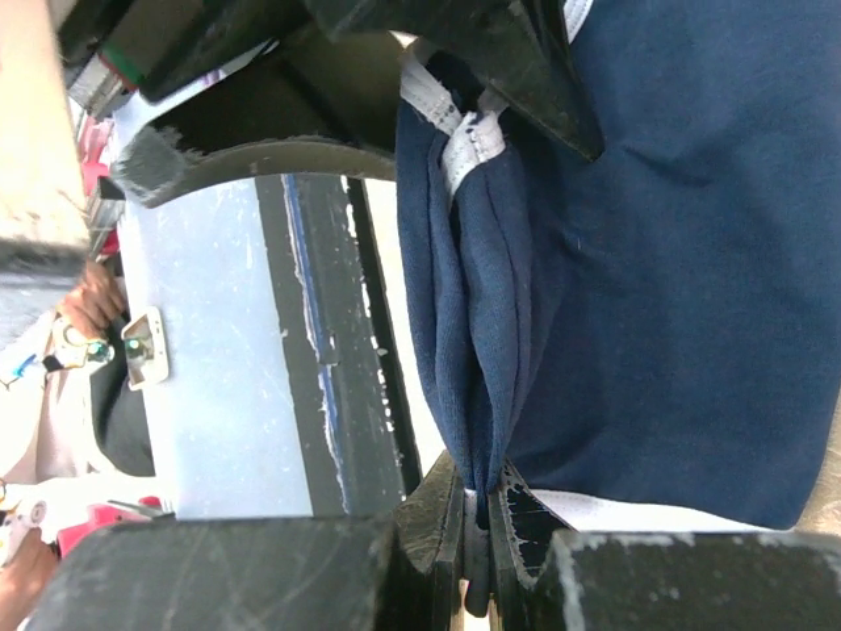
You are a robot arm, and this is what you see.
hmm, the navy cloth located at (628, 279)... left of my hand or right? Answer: The answer is right.
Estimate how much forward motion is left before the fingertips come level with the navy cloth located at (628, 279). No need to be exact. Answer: 5 centimetres along the approach axis.
